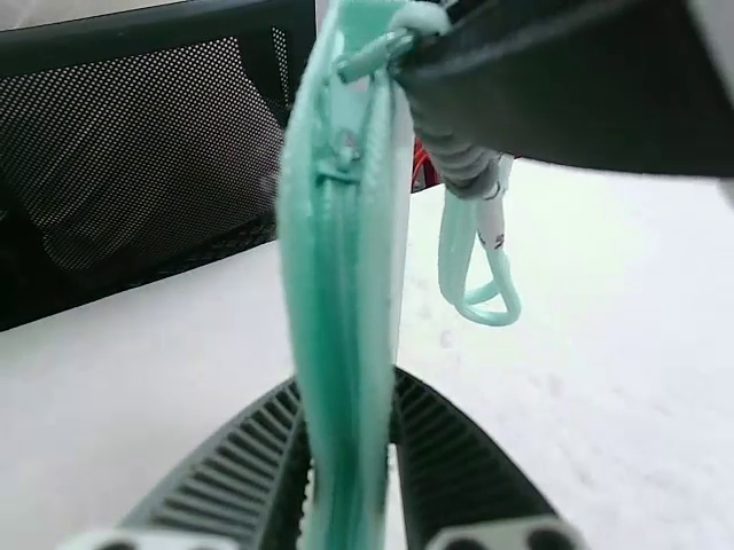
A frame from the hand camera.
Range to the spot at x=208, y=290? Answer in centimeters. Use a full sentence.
From the viewpoint of this photo, the spot at x=208, y=290 is 40.4 cm away.

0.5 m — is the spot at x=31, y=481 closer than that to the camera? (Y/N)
Y

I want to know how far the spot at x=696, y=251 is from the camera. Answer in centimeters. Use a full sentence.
From where the picture was taken, the spot at x=696, y=251 is about 38.9 cm away.

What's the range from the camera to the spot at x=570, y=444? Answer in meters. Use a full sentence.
The spot at x=570, y=444 has a depth from the camera of 0.277 m.

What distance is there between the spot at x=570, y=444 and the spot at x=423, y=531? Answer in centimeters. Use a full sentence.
The distance of the spot at x=570, y=444 from the spot at x=423, y=531 is about 21.9 cm.

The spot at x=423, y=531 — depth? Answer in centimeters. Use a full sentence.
The spot at x=423, y=531 appears at a camera distance of 8.6 cm.

